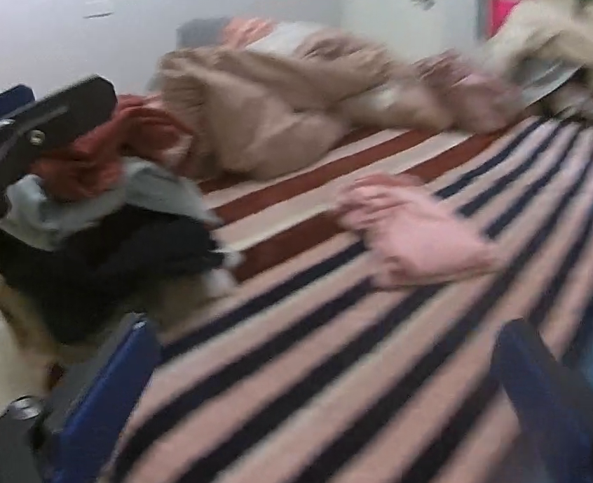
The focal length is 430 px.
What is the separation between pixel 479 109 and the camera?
1043mm

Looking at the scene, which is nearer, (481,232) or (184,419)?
(184,419)

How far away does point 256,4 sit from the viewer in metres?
2.712

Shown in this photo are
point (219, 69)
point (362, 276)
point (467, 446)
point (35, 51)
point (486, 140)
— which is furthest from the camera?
point (35, 51)

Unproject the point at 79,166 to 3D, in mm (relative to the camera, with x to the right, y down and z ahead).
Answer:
(-210, -68, 373)

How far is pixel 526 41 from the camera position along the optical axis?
1.465 metres

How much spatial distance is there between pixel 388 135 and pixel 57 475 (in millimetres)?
1126

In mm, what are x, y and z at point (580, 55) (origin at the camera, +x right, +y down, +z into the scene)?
(1200, -761, 1405)

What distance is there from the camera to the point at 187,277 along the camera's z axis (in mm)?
496

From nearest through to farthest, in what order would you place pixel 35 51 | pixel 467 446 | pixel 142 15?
pixel 467 446 → pixel 35 51 → pixel 142 15

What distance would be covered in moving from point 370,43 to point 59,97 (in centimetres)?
140.2

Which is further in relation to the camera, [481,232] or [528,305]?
[481,232]

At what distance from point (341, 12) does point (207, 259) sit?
350.0 centimetres

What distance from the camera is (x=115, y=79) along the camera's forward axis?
217.0 centimetres

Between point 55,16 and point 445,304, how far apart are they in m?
2.303

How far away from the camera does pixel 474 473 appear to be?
28.9cm

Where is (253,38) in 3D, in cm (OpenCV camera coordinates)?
(-14.3, -63.1, 124.7)

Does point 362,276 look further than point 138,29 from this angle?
No

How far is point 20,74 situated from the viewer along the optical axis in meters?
1.759

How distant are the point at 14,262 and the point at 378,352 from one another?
0.392 meters

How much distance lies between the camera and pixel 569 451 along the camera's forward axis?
0.070 meters

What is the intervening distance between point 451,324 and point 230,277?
0.942ft

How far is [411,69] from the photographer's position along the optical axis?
117.2 centimetres
